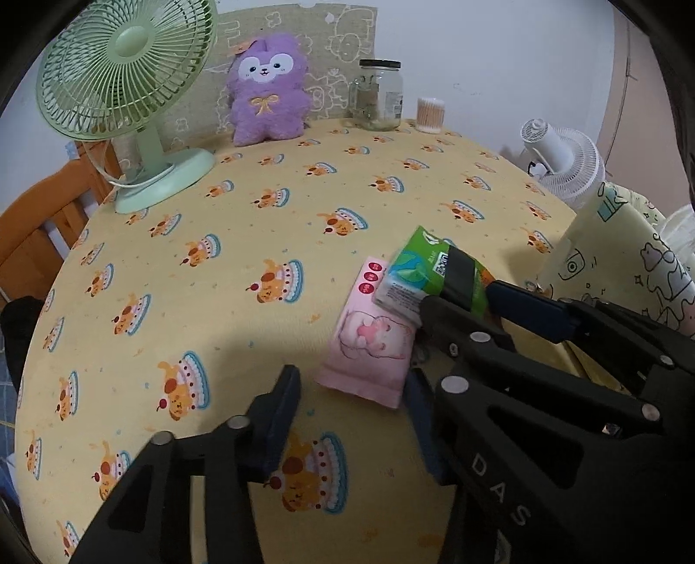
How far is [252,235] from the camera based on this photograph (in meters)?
0.199

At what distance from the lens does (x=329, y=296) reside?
6.30 inches

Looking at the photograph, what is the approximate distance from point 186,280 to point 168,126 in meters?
0.439

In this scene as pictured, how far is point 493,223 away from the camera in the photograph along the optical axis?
0.220 m

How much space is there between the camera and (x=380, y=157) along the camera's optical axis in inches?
12.19

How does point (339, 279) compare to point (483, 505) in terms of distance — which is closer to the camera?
point (483, 505)

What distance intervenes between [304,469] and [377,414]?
42 millimetres

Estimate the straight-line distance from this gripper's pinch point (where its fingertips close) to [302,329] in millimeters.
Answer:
36

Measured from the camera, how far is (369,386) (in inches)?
4.57

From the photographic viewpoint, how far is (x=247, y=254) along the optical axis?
18.4 centimetres

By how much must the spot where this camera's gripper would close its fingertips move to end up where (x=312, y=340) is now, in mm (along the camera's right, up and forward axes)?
(-20, 15, 10)

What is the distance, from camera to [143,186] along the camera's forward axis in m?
0.247

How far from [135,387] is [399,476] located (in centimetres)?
15.1

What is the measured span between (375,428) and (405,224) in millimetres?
159

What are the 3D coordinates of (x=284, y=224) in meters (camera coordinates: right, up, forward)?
(-0.054, 0.065, 0.208)

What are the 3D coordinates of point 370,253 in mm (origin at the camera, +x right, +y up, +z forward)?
(14, 35, 185)

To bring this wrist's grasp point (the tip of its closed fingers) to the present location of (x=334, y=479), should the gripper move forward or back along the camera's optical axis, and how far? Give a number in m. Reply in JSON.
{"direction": "back", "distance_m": 0.034}

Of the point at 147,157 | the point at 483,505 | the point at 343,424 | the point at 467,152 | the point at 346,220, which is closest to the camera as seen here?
the point at 483,505

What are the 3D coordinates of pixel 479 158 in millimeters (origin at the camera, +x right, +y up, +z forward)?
(207, 234, 347)

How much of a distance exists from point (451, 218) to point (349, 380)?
0.177m

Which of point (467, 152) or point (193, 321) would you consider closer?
point (193, 321)

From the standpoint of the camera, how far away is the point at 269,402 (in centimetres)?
8.8

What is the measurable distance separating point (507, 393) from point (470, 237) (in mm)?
169

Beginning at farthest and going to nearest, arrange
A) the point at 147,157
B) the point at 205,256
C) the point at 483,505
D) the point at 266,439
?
the point at 147,157 → the point at 205,256 → the point at 266,439 → the point at 483,505

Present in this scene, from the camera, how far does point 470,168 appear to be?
30.7cm

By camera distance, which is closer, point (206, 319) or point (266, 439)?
point (266, 439)

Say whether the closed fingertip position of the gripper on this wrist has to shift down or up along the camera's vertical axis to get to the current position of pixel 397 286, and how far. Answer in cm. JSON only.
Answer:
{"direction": "up", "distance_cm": 4.3}
